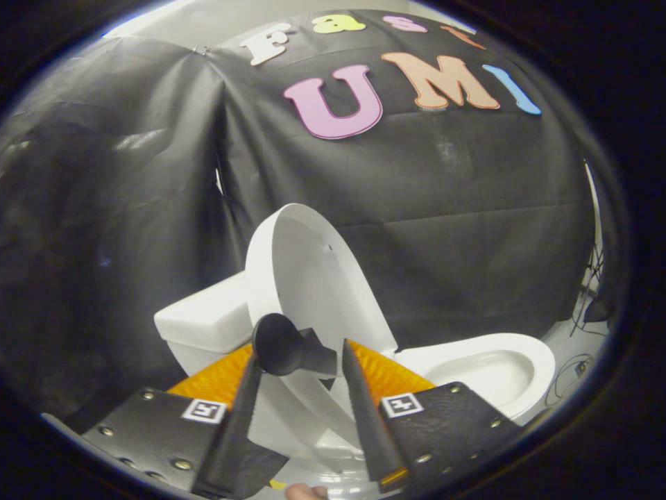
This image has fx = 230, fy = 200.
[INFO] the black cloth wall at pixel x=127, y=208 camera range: 352 millimeters
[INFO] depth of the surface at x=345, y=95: 603 millimeters
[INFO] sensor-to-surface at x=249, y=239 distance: 627 millimeters
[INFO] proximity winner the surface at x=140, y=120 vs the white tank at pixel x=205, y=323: The white tank at pixel x=205, y=323
